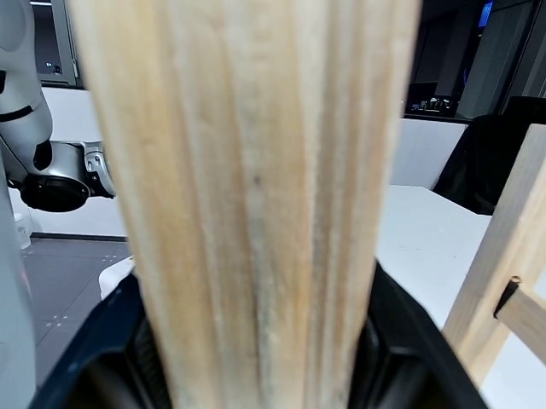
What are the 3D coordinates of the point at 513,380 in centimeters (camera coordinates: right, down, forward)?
(25.4, 16.5, 26.0)

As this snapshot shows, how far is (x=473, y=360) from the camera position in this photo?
0.608 ft

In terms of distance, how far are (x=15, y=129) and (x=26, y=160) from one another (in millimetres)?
37

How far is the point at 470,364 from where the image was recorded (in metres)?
0.19

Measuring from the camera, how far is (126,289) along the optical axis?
65mm

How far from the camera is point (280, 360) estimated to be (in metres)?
0.06

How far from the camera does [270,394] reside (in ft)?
0.21

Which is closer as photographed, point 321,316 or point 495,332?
point 321,316

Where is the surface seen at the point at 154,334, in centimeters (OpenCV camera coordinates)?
(-2.6, 2.7, 6.0)

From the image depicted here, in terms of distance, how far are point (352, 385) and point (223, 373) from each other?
1.24 inches

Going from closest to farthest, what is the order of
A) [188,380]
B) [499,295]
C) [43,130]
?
[188,380], [499,295], [43,130]

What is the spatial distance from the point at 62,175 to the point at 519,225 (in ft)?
1.38

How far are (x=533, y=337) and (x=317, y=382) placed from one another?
0.18 meters

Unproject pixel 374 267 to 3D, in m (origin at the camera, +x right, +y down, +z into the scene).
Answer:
(0.029, 0.013, 0.069)

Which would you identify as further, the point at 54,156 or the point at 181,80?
the point at 54,156

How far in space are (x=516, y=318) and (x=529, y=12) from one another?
2254 mm

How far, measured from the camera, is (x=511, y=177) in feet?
0.54

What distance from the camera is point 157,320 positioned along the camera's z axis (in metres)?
0.06

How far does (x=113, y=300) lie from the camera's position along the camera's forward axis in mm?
63

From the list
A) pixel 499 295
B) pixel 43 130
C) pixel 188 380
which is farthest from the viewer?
pixel 43 130

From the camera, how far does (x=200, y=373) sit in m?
0.06

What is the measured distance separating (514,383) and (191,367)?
14.11 inches

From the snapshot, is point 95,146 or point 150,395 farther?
point 95,146
